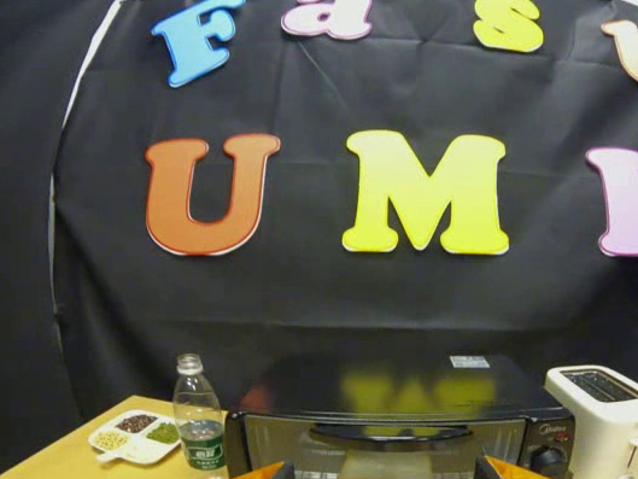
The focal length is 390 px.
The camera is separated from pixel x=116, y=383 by 802 mm.
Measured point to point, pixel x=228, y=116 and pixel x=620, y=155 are 903 mm apart.
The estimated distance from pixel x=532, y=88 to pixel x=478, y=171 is 296 mm.
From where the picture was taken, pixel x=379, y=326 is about 742 mm away.
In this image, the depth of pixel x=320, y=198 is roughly 802 mm.
